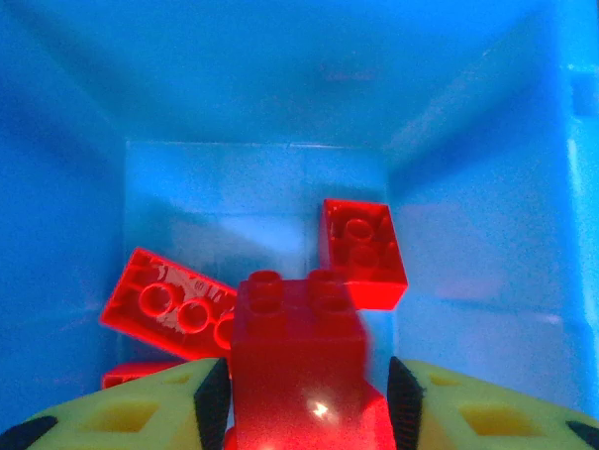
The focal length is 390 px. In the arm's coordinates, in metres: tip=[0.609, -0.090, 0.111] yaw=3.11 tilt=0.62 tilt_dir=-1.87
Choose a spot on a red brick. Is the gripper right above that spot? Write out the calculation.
Red brick: pixel (300, 367)
Where the gripper would land: (309, 379)
Offset right in the image ≈ -0.003 m
Offset up in the image ≈ 0.004 m
Image right, in the arm's axes = (cos(yaw), sin(yaw)) = (cos(3.11), sin(3.11)) = (-1.000, 0.032)
Image up, in the arm's axes = (-sin(yaw), cos(yaw)) = (-0.032, -1.000)
Move = offset right * image right + offset up * image up = -0.003 * (-1.000, 0.032) + 0.004 * (-0.032, -1.000) = (0.003, -0.004) m
Target = tip + move = (0.609, -0.090) + (0.003, -0.004) = (0.612, -0.094) m
Length of the move = sqrt(0.003^2 + (-0.004)^2) = 0.005 m
Lined up (within 0.02 m)? 0.005 < 0.02, so yes
